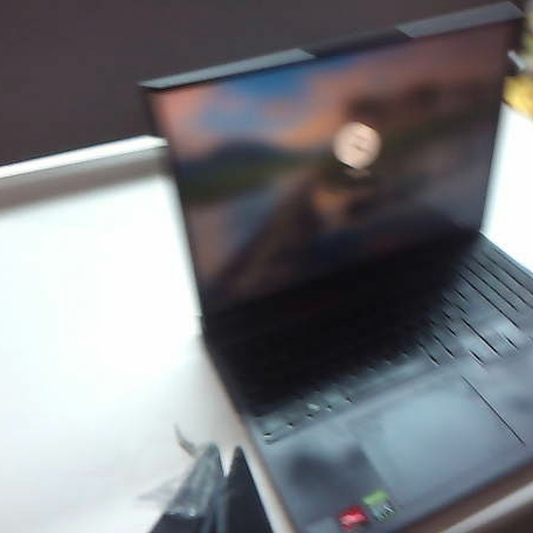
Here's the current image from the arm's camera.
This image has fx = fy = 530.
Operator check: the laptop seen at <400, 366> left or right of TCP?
Right.

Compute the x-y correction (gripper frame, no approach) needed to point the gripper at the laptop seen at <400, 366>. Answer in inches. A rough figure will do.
Right by 5 inches, then down by 10 inches.

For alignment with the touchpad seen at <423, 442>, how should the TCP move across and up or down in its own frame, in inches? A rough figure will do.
Right by 5 inches, then down by 10 inches.

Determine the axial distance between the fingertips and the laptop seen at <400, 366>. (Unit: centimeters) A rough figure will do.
31 centimeters.

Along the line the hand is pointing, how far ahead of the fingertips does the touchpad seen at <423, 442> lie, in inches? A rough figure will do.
9 inches.

